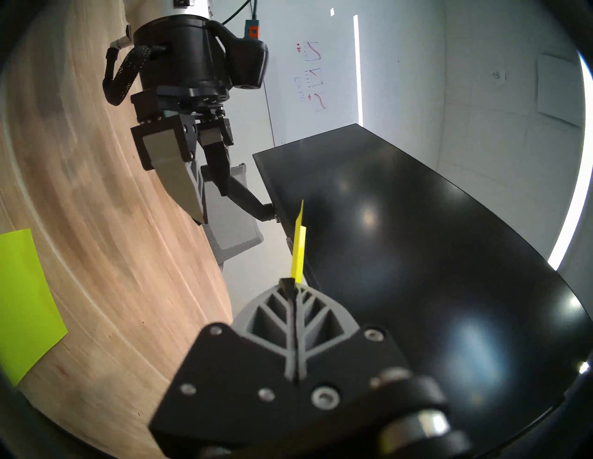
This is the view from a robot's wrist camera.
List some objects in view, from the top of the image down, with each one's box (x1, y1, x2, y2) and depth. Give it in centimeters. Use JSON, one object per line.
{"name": "whiteboard", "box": [257, 0, 358, 146], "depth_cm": 173.3}
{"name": "gray chair", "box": [203, 163, 263, 270], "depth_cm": 120.3}

